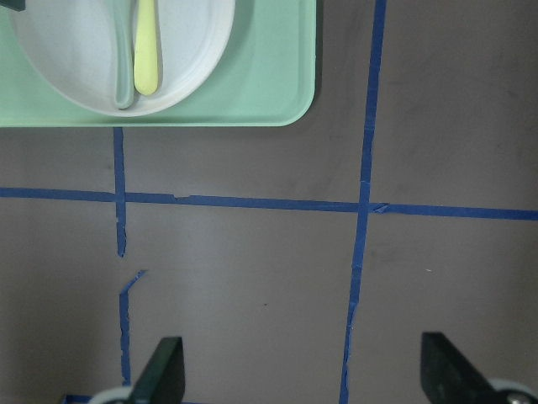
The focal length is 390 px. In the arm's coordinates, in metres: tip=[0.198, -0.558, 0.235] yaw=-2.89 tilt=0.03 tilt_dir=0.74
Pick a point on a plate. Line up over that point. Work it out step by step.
Plate: pixel (64, 35)
Where the gripper would land: (291, 232)
Error right in the image ≈ -0.206 m
Error up in the image ≈ 0.193 m
Image right, in the arm's axes = (cos(yaw), sin(yaw)) = (cos(-2.89), sin(-2.89)) = (-0.969, -0.249)
Image up, in the arm's axes = (-sin(yaw), cos(yaw)) = (0.249, -0.969)
Move = error right * image right + error up * image up = -0.206 * (-0.969, -0.249) + 0.193 * (0.249, -0.969) = (0.248, -0.136) m
Goal = tip + move = (0.198, -0.558) + (0.248, -0.136) = (0.446, -0.694) m
Distance to move = sqrt(0.248^2 + (-0.136)^2) = 0.283 m
Lined up before moving (within 0.02 m)? 0.283 >= 0.02, so no
